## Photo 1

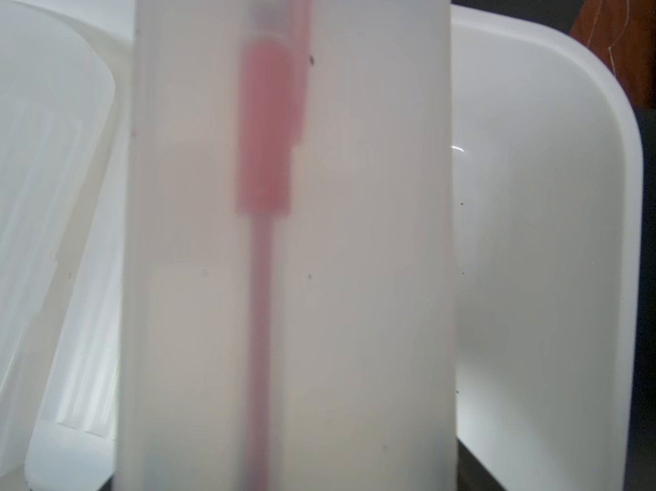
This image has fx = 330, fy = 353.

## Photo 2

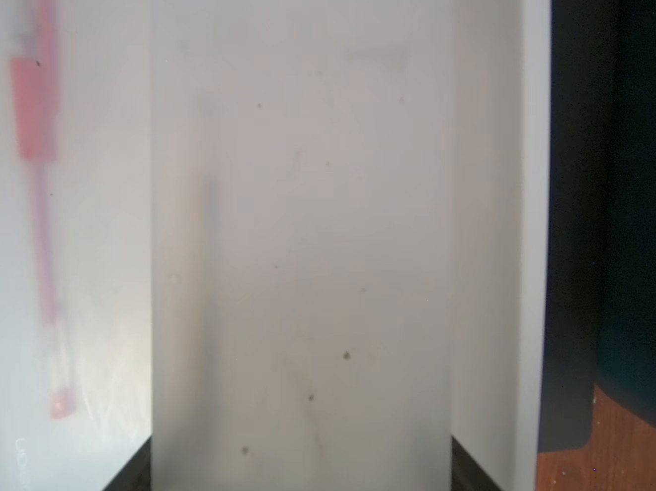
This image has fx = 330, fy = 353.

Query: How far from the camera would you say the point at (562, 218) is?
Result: about 0.149 m
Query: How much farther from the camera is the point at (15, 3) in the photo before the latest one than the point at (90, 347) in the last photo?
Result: 0.027 m
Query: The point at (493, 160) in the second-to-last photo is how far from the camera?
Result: about 0.184 m
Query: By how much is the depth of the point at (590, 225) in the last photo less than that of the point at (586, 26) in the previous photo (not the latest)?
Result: 0.075 m
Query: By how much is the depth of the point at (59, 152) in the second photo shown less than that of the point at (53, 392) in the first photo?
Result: 0.044 m
